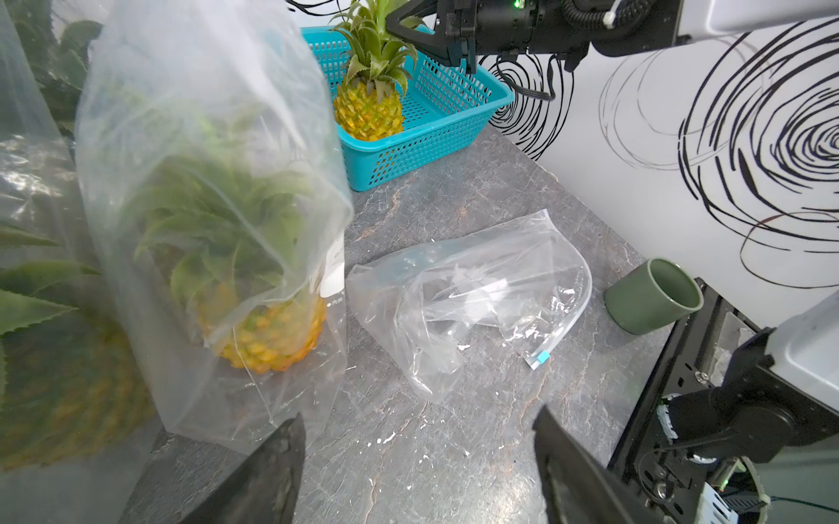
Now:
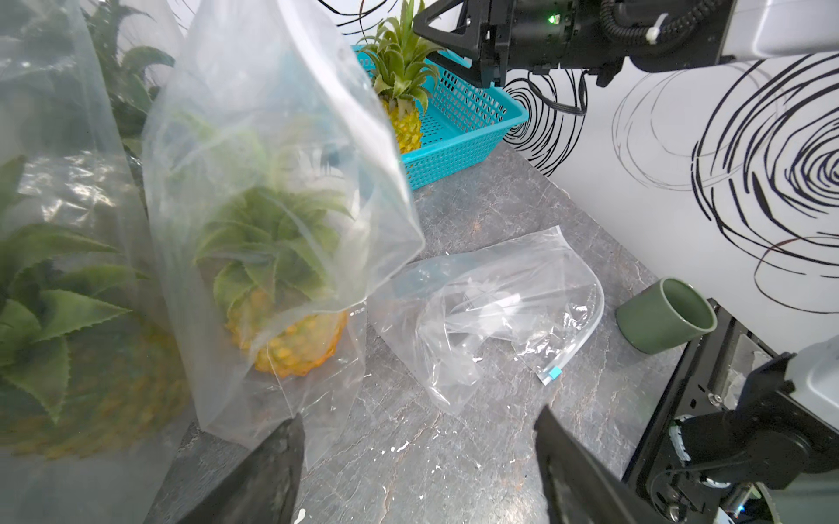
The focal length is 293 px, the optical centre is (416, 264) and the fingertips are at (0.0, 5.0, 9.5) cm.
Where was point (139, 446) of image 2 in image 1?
[107, 451]
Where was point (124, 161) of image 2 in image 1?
[62, 146]
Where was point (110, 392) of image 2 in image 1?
[65, 397]
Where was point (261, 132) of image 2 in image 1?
[209, 113]
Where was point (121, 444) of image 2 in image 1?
[86, 450]
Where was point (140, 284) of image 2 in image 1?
[89, 280]
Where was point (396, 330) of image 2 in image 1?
[379, 320]
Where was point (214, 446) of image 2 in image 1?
[191, 446]
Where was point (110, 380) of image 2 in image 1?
[64, 384]
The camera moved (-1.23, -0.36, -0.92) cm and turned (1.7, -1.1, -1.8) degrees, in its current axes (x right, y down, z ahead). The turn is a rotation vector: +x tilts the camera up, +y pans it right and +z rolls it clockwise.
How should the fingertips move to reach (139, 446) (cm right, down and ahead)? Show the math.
In image 1: (107, 451)
Lens distortion: small
Without the rotation = (107, 451) rotated by (-1.7, 1.1, 1.8) degrees = (107, 450)
Parallax in x = 107 - 139 = -32 px
Pixels from centre = 107 - 416 = -309 px
Depth = (focal length × move right - pixels from centre × move ahead) / parallax = (293 × (-1.23) - (-309) × (-0.92)) / (-32) = (-360.39 - 284.28) / (-32) = -644.67 / (-32) = 20.1 cm
Right of the camera ≈ -19.1 cm
Down from the camera ≈ 11.7 cm
From the fingertips = (right, down, depth) - fingertips = (-19.1, 11.7, 20.1) - (0.0, 5.0, 9.5) = (-19.1, 6.7, 10.6) cm
Would the fingertips close on that exact spot? no
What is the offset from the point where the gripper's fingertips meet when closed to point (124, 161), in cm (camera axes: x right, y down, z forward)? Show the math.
In image 1: (62, 146)
Lens distortion: small
Without the rotation = (62, 146) rotated by (-1.7, 1.1, 1.8) degrees = (83, 148)
Parallax in x = 83 - 124 = -41 px
Pixels from centre = 83 - 416 = -333 px
Depth = (focal length × move right - pixels from centre × move ahead) / parallax = (293 × (-1.23) - (-333) × (-0.92)) / (-41) = (-360.39 - 306.36) / (-41) = -666.75 / (-41) = 16.3 cm
Right of the camera ≈ -16.3 cm
Down from the camera ≈ -5.4 cm
From the fingertips = (right, down, depth) - fingertips = (-16.3, -5.4, 16.3) - (0.0, 5.0, 9.5) = (-16.3, -10.4, 6.8) cm
Would the fingertips close on that exact spot? no
